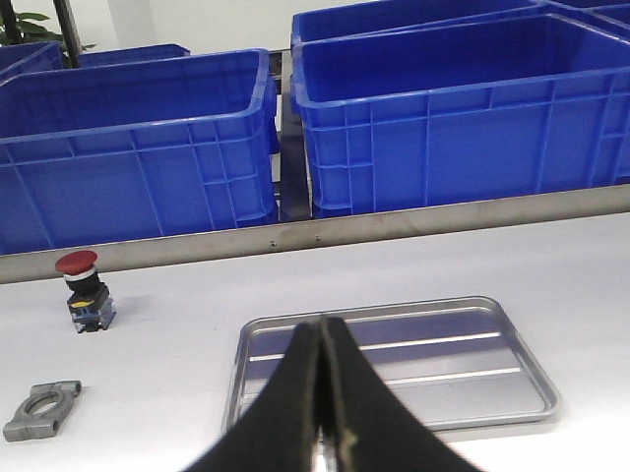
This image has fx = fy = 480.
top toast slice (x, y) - not in the image
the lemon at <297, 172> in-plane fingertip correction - lemon not visible
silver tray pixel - <394, 358>
